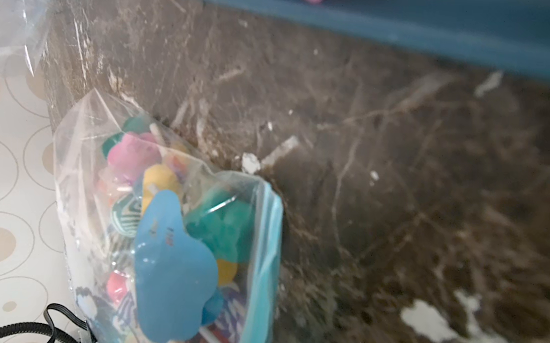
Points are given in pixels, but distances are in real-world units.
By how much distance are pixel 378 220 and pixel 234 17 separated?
0.224 ft

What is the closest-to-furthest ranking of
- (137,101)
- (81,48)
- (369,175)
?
(369,175) < (137,101) < (81,48)

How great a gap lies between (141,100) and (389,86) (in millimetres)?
138

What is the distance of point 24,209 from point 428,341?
607 mm

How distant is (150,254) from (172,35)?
78mm

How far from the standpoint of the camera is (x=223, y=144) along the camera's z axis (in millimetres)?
117

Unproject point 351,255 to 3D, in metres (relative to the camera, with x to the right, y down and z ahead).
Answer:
(0.019, 0.019, 0.079)

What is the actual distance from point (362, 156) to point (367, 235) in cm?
1.7

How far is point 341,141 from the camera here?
77mm

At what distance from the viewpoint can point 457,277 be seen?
0.06m

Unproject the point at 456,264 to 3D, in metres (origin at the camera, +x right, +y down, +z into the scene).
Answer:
(0.034, 0.016, 0.060)

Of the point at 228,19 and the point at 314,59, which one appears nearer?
the point at 314,59

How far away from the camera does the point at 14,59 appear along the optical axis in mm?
278

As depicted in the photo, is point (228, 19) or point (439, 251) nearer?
point (439, 251)

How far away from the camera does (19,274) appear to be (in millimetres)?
532

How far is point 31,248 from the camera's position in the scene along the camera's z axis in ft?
1.75

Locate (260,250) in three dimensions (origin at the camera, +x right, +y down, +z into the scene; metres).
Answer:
(-0.004, 0.023, 0.102)

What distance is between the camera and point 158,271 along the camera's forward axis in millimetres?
108

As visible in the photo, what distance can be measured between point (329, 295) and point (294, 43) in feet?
0.20

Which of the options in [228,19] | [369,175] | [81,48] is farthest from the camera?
[81,48]

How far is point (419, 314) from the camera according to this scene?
68mm

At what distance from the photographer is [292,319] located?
0.10m

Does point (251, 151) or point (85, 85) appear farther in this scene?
point (85, 85)
